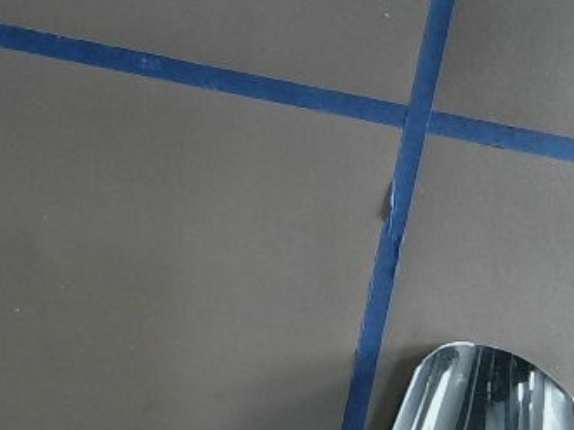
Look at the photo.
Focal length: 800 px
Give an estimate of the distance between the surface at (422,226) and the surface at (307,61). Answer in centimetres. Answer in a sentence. The surface at (422,226) and the surface at (307,61) are 8.8 centimetres apart.
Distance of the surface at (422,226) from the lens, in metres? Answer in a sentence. The camera is separated from the surface at (422,226) by 0.358 metres.
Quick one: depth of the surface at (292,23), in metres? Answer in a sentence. The estimated depth of the surface at (292,23) from the camera is 0.357 metres.
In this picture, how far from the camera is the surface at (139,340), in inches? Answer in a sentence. Seen from the camera, the surface at (139,340) lies at a depth of 13.9 inches.
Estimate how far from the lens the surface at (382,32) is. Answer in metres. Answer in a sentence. In camera coordinates, the surface at (382,32) has a depth of 0.358 metres.
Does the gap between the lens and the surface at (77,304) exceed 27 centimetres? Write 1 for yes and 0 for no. 1
